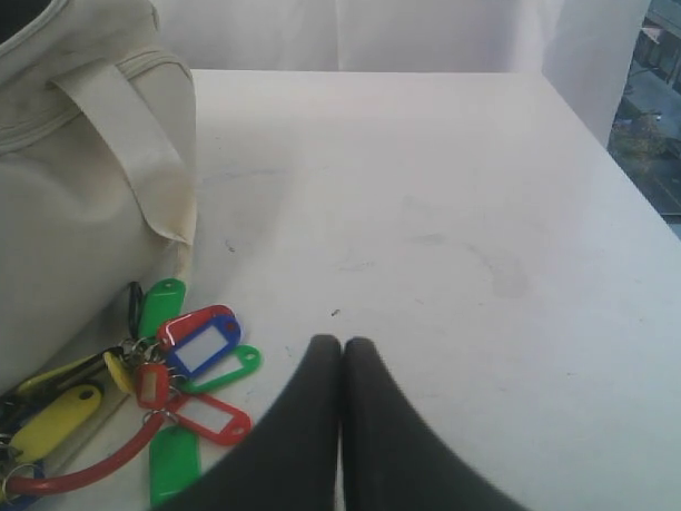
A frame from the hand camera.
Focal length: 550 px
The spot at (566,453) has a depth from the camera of twenty-eight centimetres.
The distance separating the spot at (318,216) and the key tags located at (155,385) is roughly twenty centimetres.
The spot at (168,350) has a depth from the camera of thirty-one centimetres.
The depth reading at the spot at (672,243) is forty-two centimetres.
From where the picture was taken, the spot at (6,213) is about twenty-nine centimetres away.
